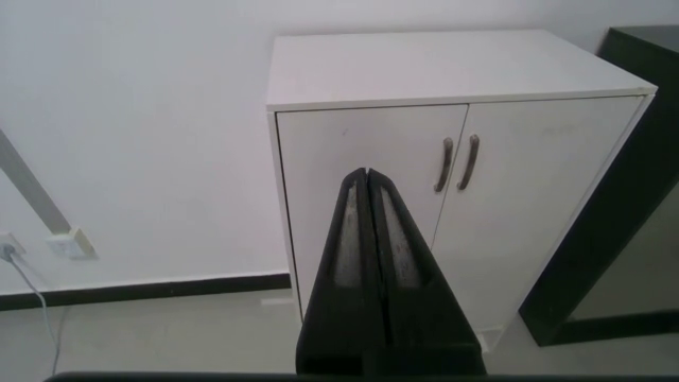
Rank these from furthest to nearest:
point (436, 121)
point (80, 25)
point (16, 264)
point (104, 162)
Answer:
point (16, 264)
point (104, 162)
point (80, 25)
point (436, 121)

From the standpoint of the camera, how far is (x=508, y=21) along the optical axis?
67.0 cm

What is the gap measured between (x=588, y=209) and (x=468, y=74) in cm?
49.5

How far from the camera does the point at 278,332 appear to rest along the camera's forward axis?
1019mm

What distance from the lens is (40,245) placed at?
90.9 centimetres

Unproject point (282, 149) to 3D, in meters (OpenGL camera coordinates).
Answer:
(-0.072, 0.061, -0.449)

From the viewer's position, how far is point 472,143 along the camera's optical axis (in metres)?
0.49

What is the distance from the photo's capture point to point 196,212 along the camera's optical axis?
2.928 ft

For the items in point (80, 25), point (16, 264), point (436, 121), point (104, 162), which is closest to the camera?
point (436, 121)

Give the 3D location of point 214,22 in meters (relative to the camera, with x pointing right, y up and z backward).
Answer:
(-0.221, 0.309, -0.617)

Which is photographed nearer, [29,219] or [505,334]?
[29,219]

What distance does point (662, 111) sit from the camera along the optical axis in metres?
0.60

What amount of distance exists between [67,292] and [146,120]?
26.84 inches

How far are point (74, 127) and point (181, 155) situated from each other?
0.21m

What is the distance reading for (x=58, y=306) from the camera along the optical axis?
106.3cm

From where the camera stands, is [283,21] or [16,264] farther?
[16,264]

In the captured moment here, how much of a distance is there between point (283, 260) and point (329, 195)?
593mm

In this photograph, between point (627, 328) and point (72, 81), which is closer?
point (72, 81)

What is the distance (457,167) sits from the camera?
1.691 ft

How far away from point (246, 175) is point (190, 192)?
149 mm

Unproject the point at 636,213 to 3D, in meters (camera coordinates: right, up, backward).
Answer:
(0.560, -0.033, -0.653)

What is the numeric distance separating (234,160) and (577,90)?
2.151 ft

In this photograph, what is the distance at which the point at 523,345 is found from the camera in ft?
3.35
